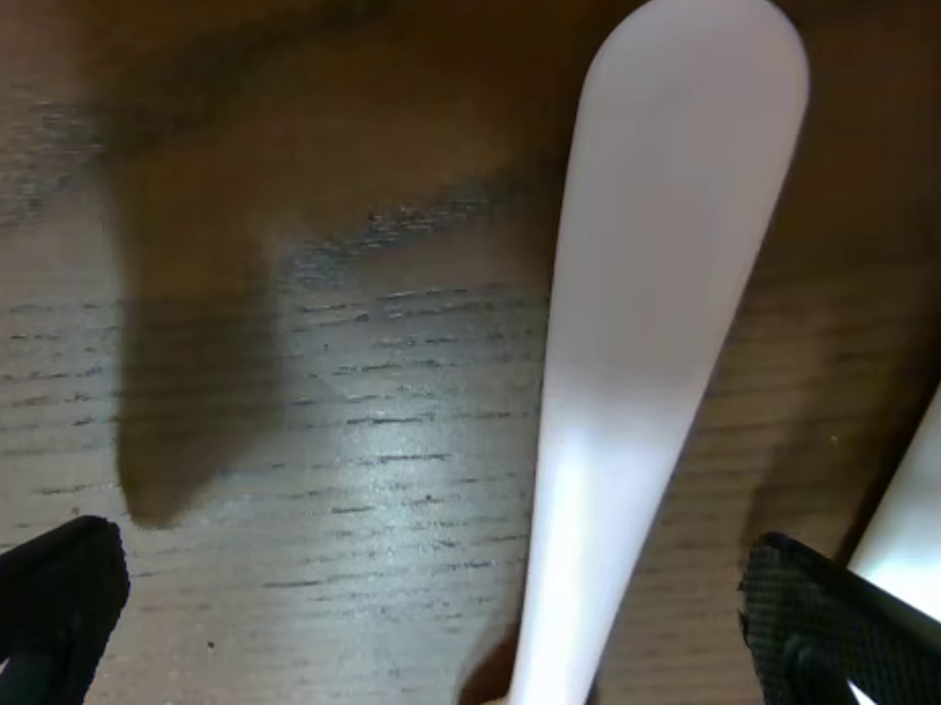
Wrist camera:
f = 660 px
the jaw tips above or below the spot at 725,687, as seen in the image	Above
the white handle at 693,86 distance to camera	6.7 cm
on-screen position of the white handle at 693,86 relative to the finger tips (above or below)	Above
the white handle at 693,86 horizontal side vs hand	Right
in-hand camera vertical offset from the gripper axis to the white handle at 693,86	Up by 6.6 cm
